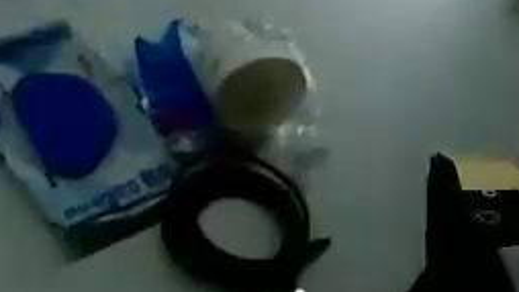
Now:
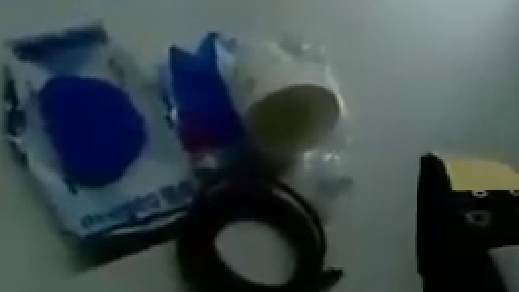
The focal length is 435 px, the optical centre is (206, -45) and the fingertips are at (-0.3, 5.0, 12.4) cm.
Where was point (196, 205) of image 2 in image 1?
[175, 187]
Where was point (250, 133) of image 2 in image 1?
[219, 112]
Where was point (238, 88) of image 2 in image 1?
[204, 71]
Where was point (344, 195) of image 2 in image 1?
[319, 164]
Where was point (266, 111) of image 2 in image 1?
[234, 88]
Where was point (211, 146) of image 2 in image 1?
[185, 128]
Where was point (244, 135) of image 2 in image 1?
[213, 114]
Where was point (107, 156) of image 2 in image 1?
[83, 148]
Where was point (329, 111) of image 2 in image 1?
[296, 84]
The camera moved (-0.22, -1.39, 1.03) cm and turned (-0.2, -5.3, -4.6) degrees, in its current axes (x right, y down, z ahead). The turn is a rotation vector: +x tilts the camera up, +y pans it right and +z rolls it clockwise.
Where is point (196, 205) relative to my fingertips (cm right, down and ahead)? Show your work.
In image 1: (175, 187)
Lens distortion: too large to triangulate
Estimated depth ≈ 27.9 cm
Right of the camera ≈ -0.7 cm
Down from the camera ≈ 18.2 cm
From the fingertips = (right, down, depth) - fingertips = (-0.7, 18.2, 27.9) - (-0.3, 5.0, 12.4) = (-0.4, 13.2, 15.5) cm
Between the fingers? no
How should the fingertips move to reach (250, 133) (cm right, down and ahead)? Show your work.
In image 1: (219, 112)
Lens distortion: too large to triangulate
Estimated depth ≈ 30.5 cm
Right of the camera ≈ 3.3 cm
Down from the camera ≈ 13.3 cm
From the fingertips = (right, down, depth) - fingertips = (3.3, 13.3, 30.5) - (-0.3, 5.0, 12.4) = (3.6, 8.3, 18.1) cm
Between the fingers? no
